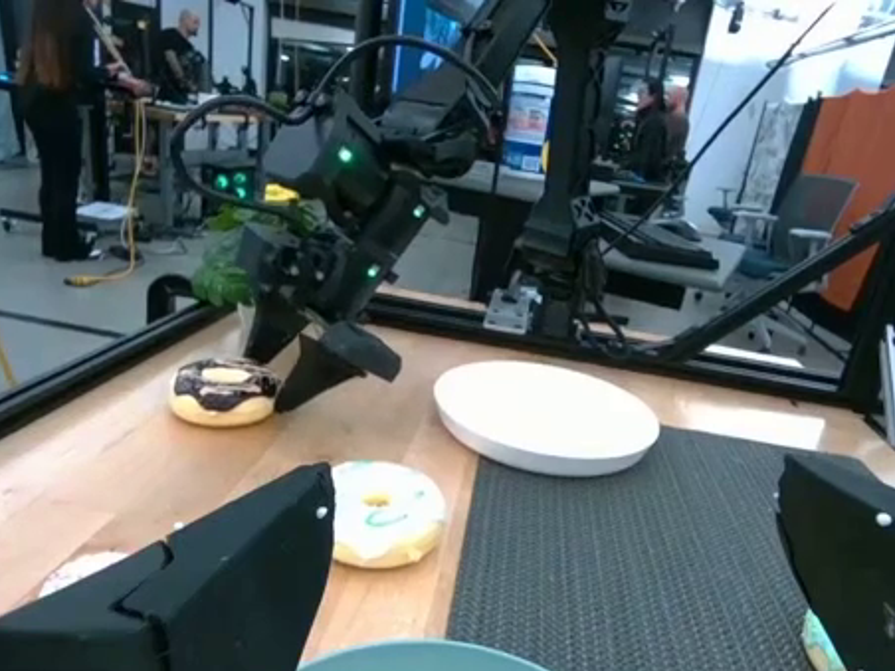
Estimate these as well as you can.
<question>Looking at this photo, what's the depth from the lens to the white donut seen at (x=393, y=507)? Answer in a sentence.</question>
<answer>I'd estimate 38.4 cm.</answer>
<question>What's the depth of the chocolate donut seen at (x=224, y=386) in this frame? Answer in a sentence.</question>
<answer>That's 48.7 cm.</answer>
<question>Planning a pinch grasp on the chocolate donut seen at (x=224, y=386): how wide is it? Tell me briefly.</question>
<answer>Around 7.4 cm across.</answer>
